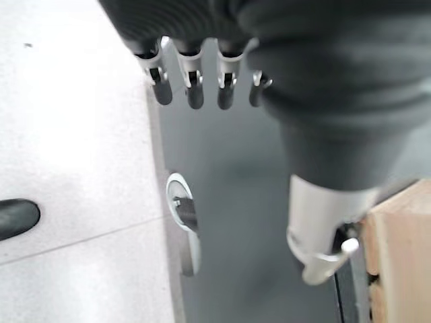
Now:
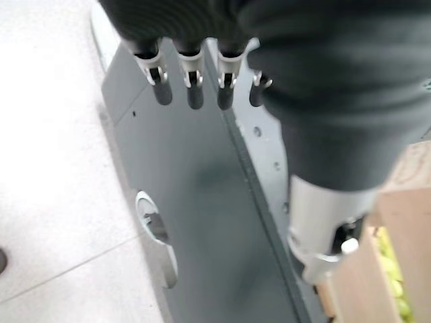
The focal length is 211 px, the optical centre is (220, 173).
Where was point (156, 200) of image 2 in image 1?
[191, 185]
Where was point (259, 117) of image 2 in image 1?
hidden
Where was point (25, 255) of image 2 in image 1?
[57, 214]
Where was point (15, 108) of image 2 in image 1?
[70, 70]
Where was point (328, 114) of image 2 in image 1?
on the gripper
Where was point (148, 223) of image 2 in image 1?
[176, 207]
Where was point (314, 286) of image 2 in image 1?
[368, 311]
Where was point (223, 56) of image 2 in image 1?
on the gripper
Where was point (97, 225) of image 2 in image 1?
[127, 199]
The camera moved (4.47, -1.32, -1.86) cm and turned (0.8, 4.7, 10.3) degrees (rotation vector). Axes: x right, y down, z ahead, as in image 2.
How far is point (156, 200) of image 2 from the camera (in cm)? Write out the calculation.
Same point in image 1: (191, 185)
Lens distortion: small
With the camera's turn undone = (191, 185) rotated by (-0.8, -4.7, -10.3) degrees = (176, 195)
Shift in x = 176 − 156 = 20 px
Pixels from centre = 176 − 220 = -44 px
Depth = (focal length × move right − pixels from centre × move ahead) / shift = (211 × 4.47 − (-44) × (-1.86)) / 20 = (943.17 − 81.84) / 20 = 861.33 / 20 = 43.1 cm
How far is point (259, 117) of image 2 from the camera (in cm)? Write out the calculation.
Same point in image 1: hidden, so can't triangulate
Depth by eye ≈ 27.1 cm
